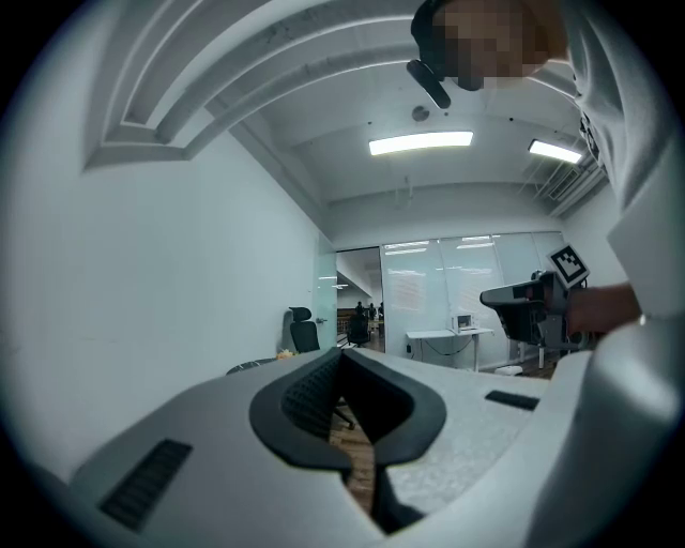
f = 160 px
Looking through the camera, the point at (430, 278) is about 2.64 metres away.
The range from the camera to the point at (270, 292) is 1.47 metres.
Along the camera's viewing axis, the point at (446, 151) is 1.97 metres out.
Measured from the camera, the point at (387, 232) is 2.99 metres away.
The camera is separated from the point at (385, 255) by 2.96 metres.
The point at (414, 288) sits 2.69 metres from the camera.
